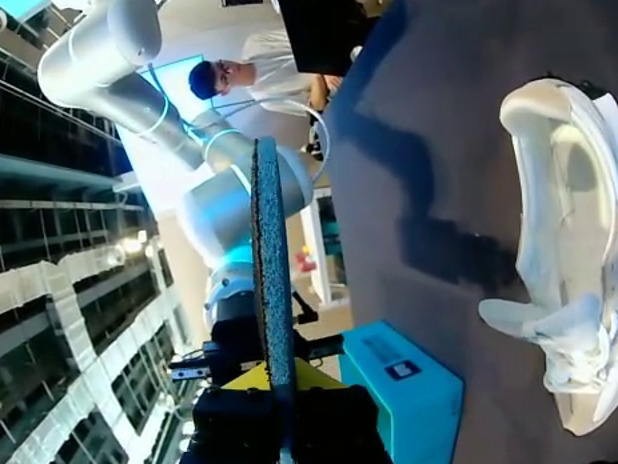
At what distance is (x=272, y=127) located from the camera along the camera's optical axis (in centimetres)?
197.7

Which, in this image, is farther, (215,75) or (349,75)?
(215,75)

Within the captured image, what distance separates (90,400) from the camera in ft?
9.509

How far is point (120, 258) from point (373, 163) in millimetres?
6067

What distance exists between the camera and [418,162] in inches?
17.43

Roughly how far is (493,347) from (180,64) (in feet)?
6.006

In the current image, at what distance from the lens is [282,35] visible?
1225 mm

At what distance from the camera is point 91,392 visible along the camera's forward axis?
300.8cm

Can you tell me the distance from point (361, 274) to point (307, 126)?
4.831 feet

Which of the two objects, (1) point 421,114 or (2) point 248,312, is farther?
(1) point 421,114

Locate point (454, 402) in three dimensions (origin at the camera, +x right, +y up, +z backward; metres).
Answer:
(0.254, -0.279, -0.368)

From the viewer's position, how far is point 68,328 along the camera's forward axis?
298.4 cm

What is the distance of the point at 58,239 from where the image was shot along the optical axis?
348.9 cm

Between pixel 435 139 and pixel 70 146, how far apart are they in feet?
19.387

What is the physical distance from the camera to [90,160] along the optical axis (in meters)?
4.338

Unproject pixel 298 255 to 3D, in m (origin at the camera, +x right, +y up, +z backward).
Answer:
(-0.081, -0.177, -2.144)

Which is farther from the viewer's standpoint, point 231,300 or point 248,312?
point 231,300

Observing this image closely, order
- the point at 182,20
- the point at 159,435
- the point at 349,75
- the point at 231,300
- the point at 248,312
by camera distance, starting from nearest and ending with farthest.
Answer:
1. the point at 248,312
2. the point at 231,300
3. the point at 349,75
4. the point at 182,20
5. the point at 159,435

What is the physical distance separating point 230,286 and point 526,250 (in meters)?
0.266

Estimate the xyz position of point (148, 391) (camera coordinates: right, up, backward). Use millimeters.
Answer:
(-3435, -3435, -4676)

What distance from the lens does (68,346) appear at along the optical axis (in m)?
2.914

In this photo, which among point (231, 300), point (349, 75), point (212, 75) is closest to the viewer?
point (231, 300)

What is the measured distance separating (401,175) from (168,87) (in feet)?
5.049
